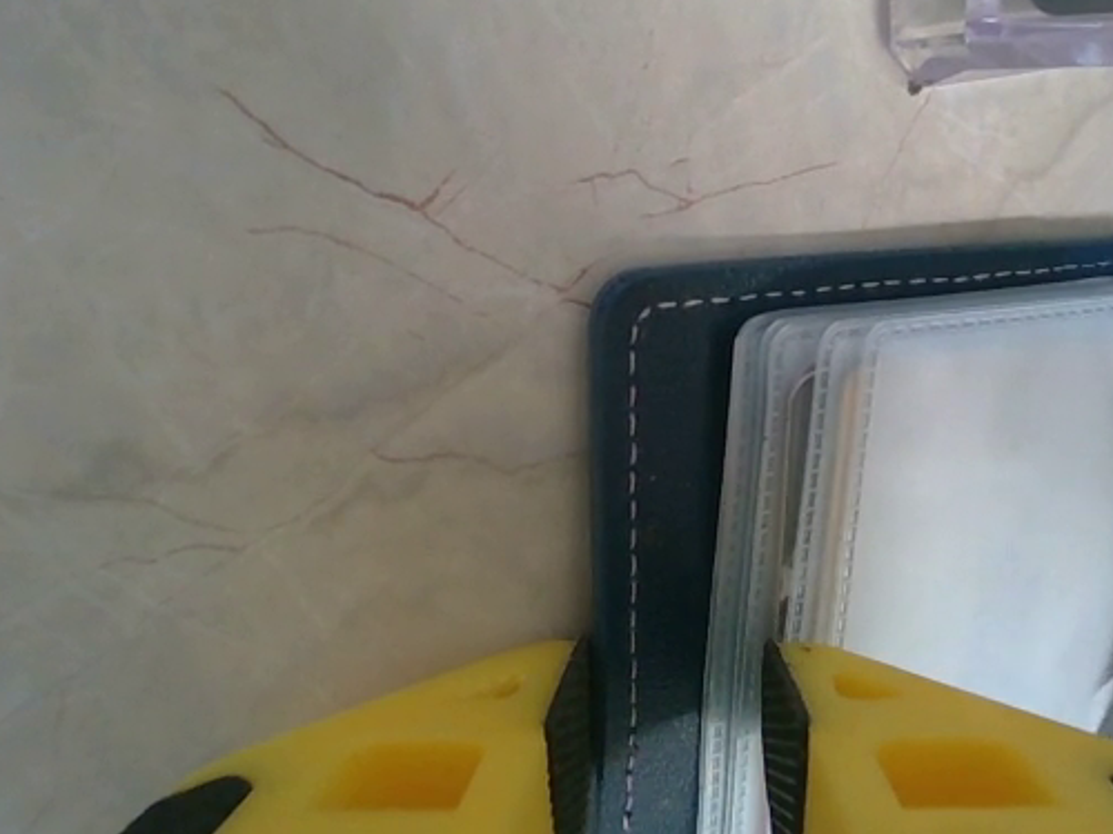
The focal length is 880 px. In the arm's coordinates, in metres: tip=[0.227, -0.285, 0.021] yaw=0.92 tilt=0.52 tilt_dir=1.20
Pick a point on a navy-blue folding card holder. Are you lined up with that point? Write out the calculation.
Navy-blue folding card holder: at (639, 488)
Spot straight below the gripper: (678, 686)
Error right in the picture: about -0.005 m
Error up in the picture: about 0.024 m
Picture right, in the arm's axes = (cos(yaw), sin(yaw)) = (cos(0.92), sin(0.92)) = (0.606, 0.796)
Picture up, in the arm's axes = (-sin(yaw), cos(yaw)) = (-0.796, 0.606)
Move = error right * picture right + error up * picture up = -0.005 * (0.606, 0.796) + 0.024 * (-0.796, 0.606) = (-0.022, 0.011) m
Target = tip + move = (0.227, -0.285) + (-0.022, 0.011) = (0.205, -0.274) m
Distance to move = sqrt((-0.022)^2 + 0.011^2) = 0.025 m
Lined up (within 0.02 m)? 0.025 >= 0.02, so no
